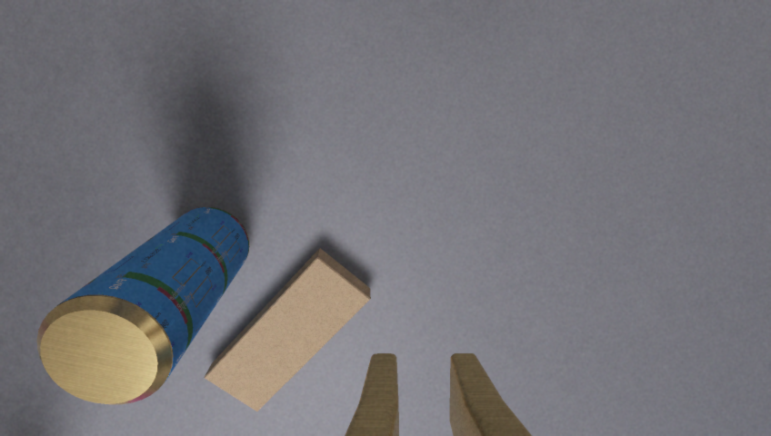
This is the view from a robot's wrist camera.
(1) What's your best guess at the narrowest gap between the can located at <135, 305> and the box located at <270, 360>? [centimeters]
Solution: About 3.4 centimetres.
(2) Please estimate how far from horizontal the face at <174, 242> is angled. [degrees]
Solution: About 90°.
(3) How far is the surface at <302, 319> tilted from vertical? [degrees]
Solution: About 90°.
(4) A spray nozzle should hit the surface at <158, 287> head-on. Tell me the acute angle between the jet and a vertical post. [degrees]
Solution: About 90°.
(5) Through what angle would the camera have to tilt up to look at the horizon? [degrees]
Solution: About 72°.
